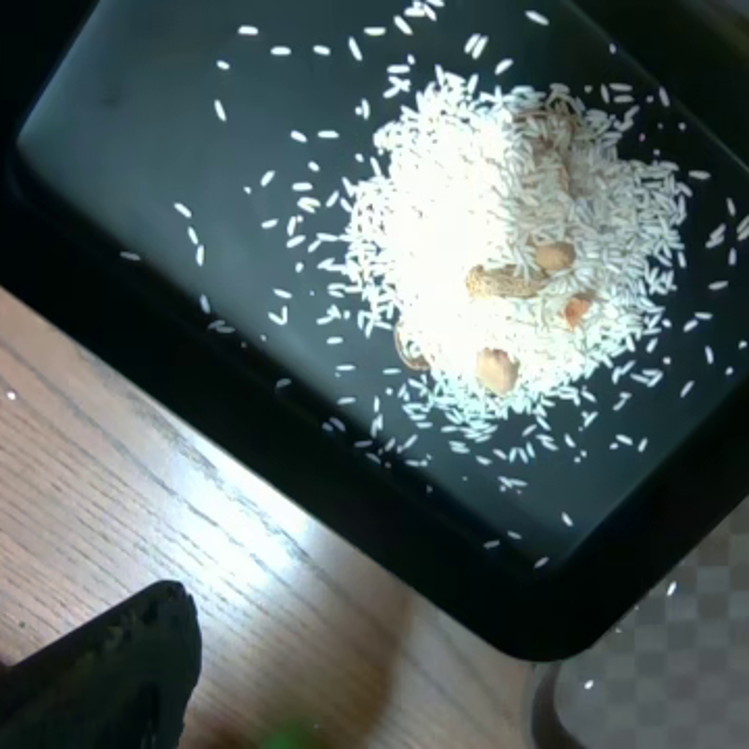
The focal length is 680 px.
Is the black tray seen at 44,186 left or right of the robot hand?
left
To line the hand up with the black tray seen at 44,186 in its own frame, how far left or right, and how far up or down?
148 mm left / 29 mm up
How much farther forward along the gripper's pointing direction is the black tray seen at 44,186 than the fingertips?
~165 mm
